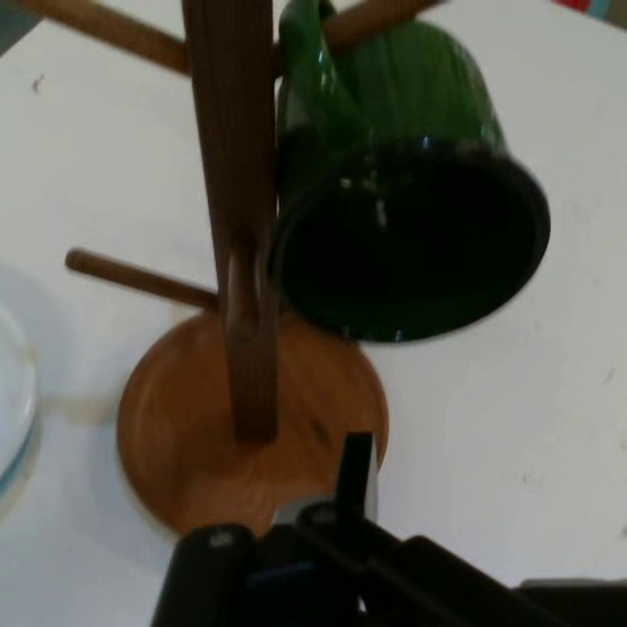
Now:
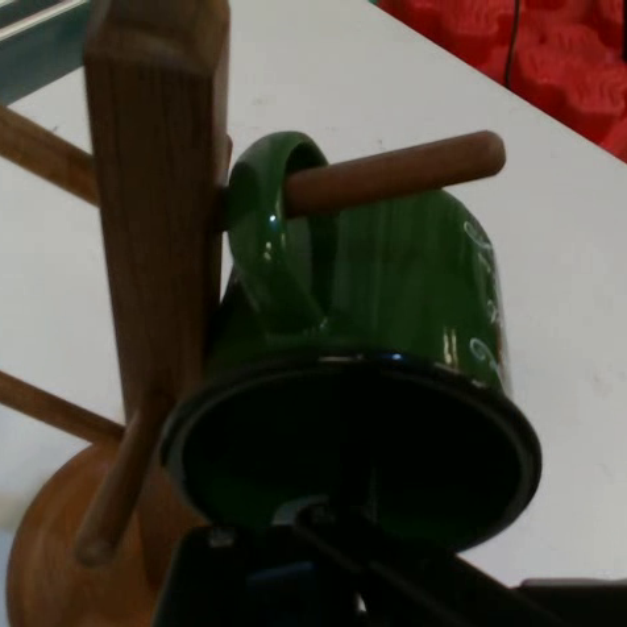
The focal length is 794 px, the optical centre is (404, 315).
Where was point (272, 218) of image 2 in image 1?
[320, 54]
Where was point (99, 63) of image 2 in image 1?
out of view
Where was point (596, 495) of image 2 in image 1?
[594, 303]
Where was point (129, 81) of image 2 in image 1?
out of view
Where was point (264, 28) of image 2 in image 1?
out of view
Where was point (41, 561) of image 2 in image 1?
[143, 438]
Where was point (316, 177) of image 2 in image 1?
[347, 19]
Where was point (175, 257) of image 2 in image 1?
[251, 106]
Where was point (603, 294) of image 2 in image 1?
[570, 131]
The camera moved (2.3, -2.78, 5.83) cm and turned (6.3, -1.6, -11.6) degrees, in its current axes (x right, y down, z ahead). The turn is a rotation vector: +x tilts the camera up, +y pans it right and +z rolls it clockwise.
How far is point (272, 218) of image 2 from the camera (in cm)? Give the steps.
Same point in image 1: (320, 54)
Lens distortion: small
Corrected for the turn = (320, 54) rotated by (-6.3, 1.6, 11.6) degrees = (388, 139)
Parallax in x = 388 − 272 = 116 px
Pixels from centre = 388 − 404 = -16 px
Depth = (focal length × move right − pixels from centre × move ahead) ÷ parallax = (794 × 2.3 − (-16) × 5.83) ÷ 116 = (1826.2 − (-93.28)) ÷ 116 = 1919.48 ÷ 116 = 16.5 cm
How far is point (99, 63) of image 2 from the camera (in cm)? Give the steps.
Same point in image 1: out of view, so can't triangulate
Depth by eye ≈ 13.3 cm
